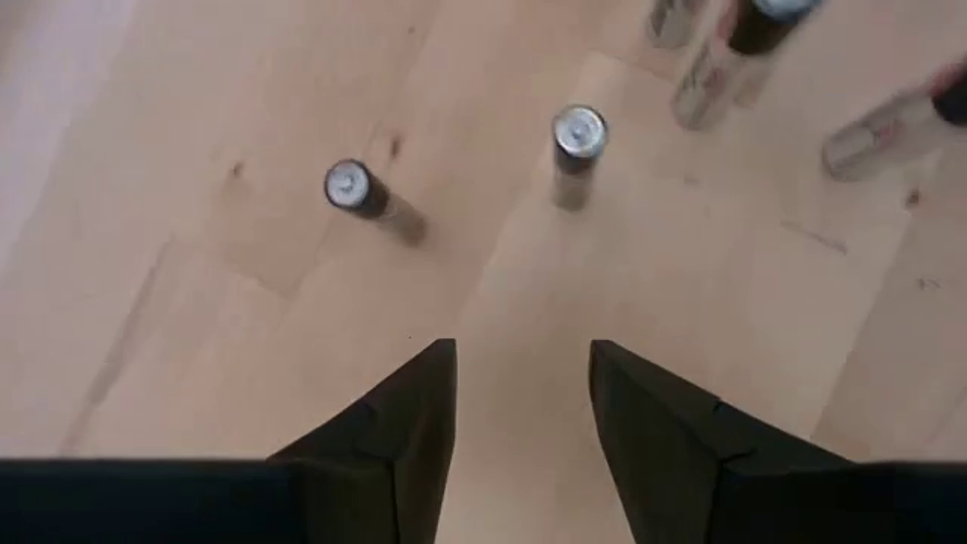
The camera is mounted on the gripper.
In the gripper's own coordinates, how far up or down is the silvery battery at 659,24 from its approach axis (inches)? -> 2.9 up
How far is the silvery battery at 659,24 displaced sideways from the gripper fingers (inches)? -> 1.5 to the right
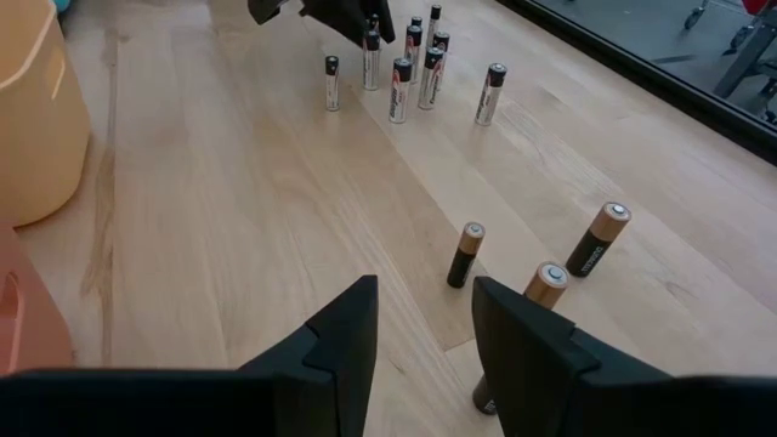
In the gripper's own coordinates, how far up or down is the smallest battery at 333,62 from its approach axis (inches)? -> 2.5 up
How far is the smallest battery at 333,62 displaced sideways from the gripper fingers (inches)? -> 2.1 to the left
